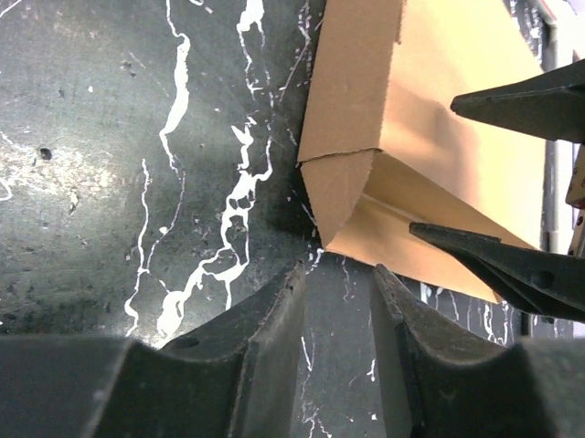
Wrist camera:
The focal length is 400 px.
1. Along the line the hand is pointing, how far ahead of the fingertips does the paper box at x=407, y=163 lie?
about 74 mm
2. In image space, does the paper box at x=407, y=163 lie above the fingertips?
yes
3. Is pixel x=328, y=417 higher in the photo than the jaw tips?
no
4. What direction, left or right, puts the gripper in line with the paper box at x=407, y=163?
right
